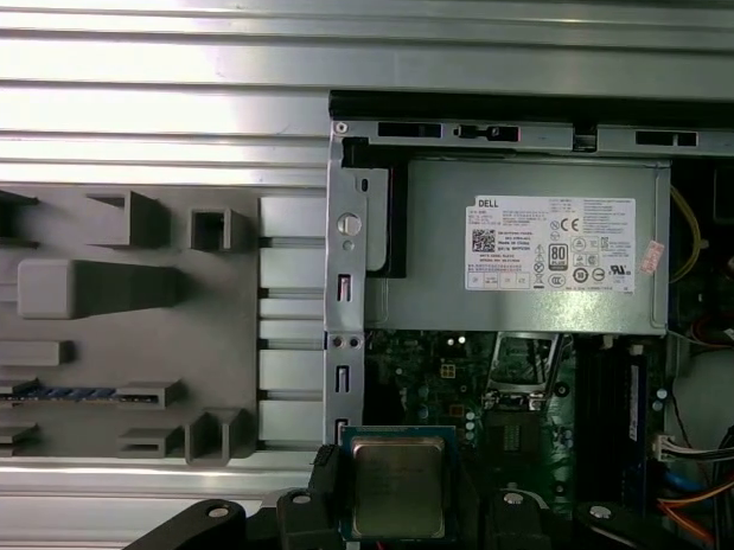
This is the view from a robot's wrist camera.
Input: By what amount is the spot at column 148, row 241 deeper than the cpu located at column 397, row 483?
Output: About 20.1 cm further away.
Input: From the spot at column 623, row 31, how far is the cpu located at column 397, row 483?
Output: I get 39.5 cm.
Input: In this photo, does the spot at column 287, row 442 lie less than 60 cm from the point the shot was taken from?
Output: yes
